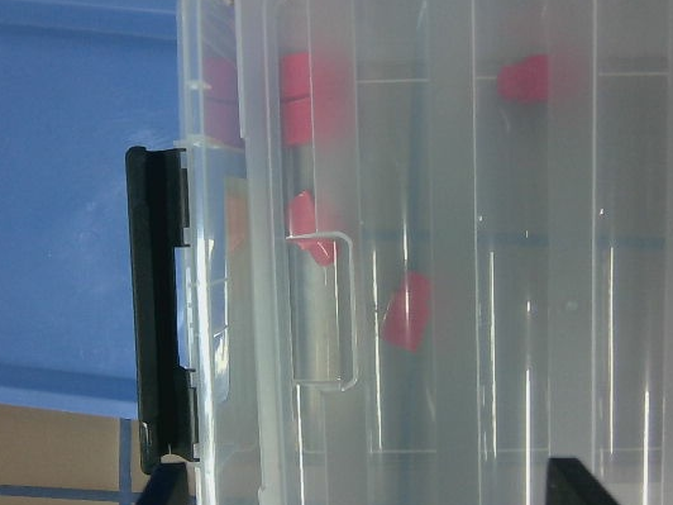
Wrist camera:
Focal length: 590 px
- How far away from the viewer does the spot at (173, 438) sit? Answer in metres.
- 0.321 m.
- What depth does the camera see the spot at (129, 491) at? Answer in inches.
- 19.7 in.
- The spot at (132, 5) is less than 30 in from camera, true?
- Yes.
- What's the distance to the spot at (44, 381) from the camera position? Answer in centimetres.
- 48.2 cm.
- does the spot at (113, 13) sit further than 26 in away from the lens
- No.
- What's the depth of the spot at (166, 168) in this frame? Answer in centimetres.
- 31.3 cm.
